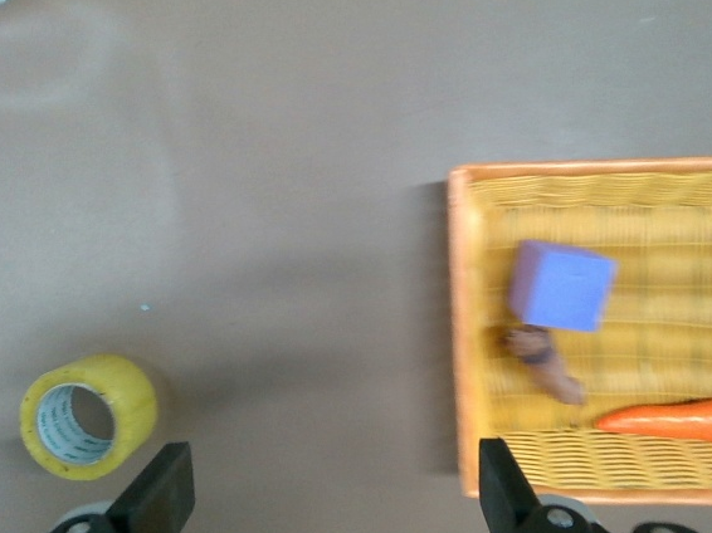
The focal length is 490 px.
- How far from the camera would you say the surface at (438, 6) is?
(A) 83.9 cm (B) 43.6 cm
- B
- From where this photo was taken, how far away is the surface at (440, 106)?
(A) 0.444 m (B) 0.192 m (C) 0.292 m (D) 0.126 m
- A
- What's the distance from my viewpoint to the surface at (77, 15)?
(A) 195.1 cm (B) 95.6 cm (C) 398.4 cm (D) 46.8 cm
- D
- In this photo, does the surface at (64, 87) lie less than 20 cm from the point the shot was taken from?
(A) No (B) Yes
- A
